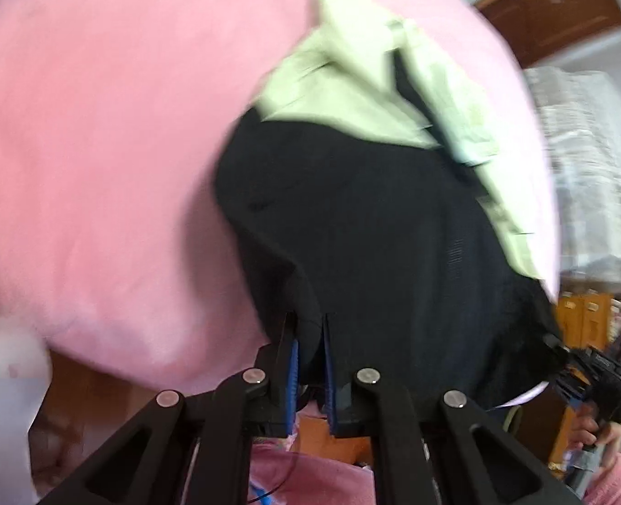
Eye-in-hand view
What's the depth to the pink plush blanket at (94, 154)? Answer in m.

0.167m

What's the depth to the spot at (195, 415)? Answer in m.

0.063m

What's the depth to the spot at (87, 247)? Answer in m.

0.159m

What's the depth to the spot at (214, 273)? Answer in m.

0.208m

What's the depth to the spot at (310, 12)? Answer in m.

0.295m

